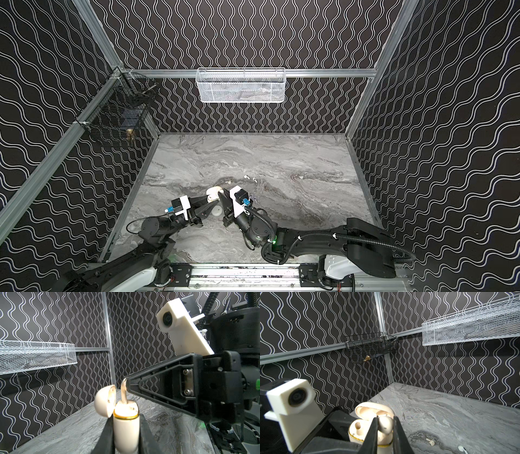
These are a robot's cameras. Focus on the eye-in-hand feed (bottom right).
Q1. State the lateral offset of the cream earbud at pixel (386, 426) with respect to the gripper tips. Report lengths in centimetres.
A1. 0.2 cm to the right.

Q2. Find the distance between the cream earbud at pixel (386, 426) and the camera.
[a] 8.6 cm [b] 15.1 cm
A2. [a]

